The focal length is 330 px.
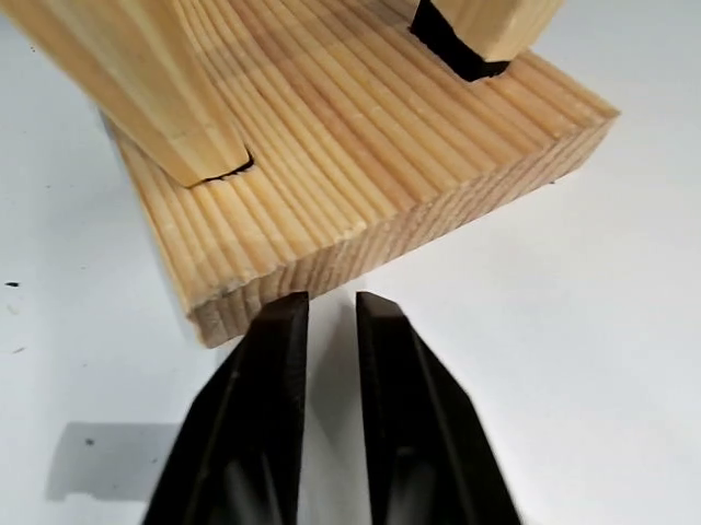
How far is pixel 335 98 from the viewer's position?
12.2cm

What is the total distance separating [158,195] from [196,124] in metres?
0.029

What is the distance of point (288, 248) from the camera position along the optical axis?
0.305 feet

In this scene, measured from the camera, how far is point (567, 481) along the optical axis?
3.46 inches

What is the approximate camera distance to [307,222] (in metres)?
0.097

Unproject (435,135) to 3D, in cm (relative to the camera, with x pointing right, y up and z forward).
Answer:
(3.2, 5.0, 11.2)

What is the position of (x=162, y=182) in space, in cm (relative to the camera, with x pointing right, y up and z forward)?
(-5.6, 3.2, 10.6)

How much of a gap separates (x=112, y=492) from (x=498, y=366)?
4.42 inches

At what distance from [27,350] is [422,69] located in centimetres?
16.5

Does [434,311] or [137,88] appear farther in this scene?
[434,311]

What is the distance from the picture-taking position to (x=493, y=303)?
0.367 feet

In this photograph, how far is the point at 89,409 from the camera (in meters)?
0.094

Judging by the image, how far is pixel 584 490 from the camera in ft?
0.285

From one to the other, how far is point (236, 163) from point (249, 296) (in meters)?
0.044

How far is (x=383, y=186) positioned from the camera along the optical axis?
10.3cm

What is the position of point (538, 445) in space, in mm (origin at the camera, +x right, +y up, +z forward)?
(54, -45, 92)

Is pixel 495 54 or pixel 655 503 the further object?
pixel 495 54

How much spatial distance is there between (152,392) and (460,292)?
101mm

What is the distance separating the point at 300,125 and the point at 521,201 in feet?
0.290

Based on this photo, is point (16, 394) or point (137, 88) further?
point (16, 394)

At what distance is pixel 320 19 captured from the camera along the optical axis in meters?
0.144
